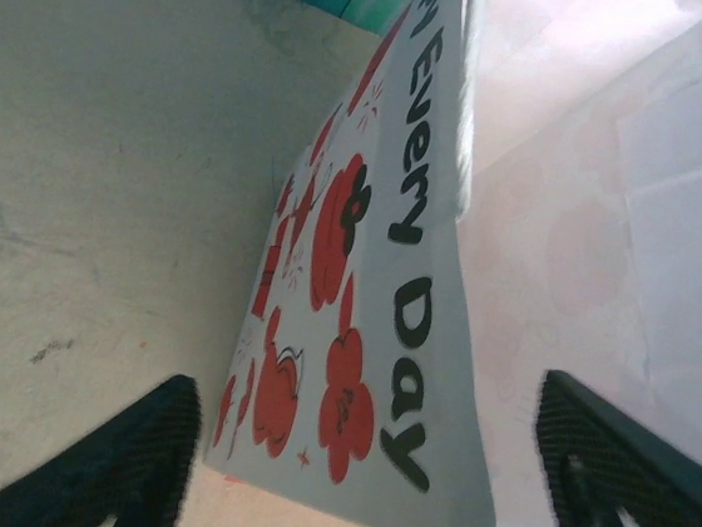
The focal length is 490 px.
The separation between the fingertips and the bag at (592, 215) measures 0.180m.
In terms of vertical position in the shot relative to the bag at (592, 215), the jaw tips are further down.
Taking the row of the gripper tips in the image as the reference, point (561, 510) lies below it.
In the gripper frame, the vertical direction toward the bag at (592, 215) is down.
